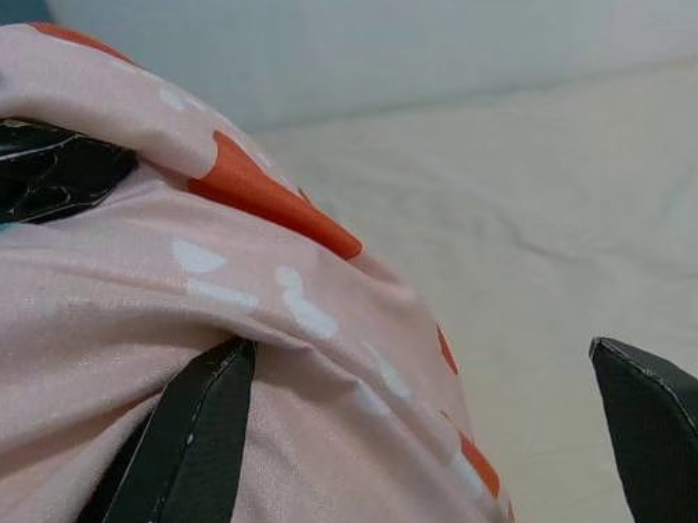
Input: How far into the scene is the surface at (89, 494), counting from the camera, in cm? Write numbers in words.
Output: seven centimetres
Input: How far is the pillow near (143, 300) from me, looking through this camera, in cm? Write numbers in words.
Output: ten centimetres
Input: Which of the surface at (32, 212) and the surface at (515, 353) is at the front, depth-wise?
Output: the surface at (32, 212)
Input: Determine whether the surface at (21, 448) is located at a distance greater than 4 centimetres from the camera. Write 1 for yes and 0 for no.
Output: 1
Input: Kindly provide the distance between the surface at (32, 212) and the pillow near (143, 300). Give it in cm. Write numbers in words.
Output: four centimetres
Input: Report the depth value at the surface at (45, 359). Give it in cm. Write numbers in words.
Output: nine centimetres
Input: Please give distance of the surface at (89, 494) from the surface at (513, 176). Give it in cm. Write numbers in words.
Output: eighty-four centimetres
